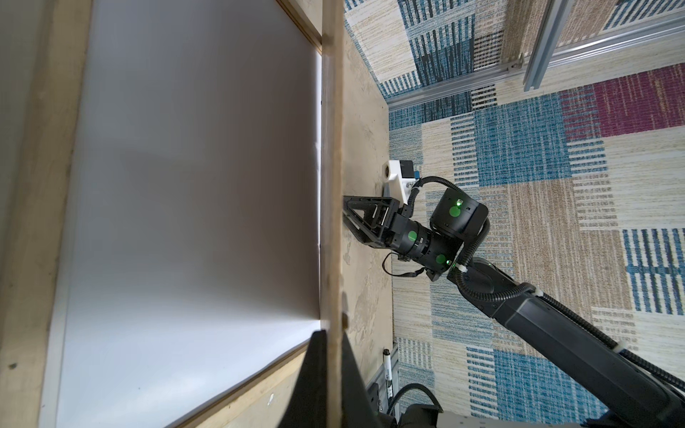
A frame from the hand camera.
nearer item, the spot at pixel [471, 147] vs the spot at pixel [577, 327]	spot at pixel [577, 327]
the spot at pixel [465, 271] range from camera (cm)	34.7
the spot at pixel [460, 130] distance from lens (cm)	72.5
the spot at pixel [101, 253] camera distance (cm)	14.8
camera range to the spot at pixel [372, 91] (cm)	65.4
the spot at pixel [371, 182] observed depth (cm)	60.8
